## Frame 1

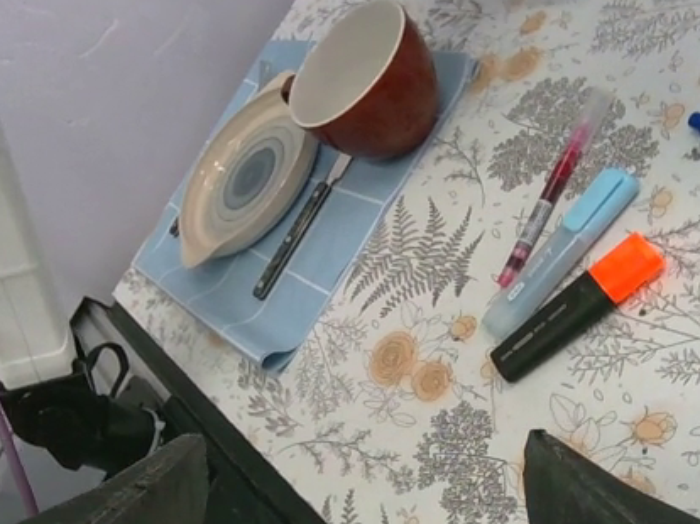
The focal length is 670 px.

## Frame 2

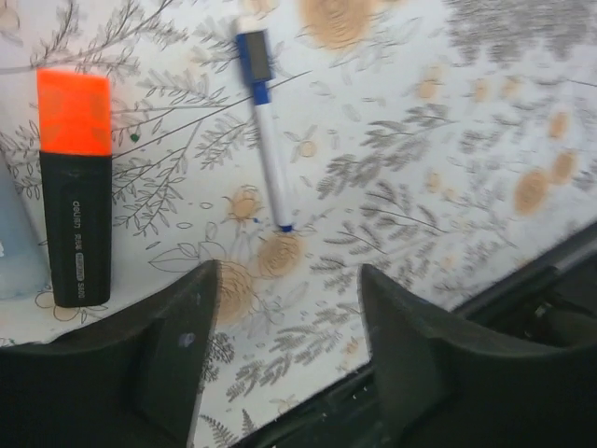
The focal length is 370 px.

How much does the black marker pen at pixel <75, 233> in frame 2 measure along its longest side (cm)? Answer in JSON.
{"answer_cm": 10.5}

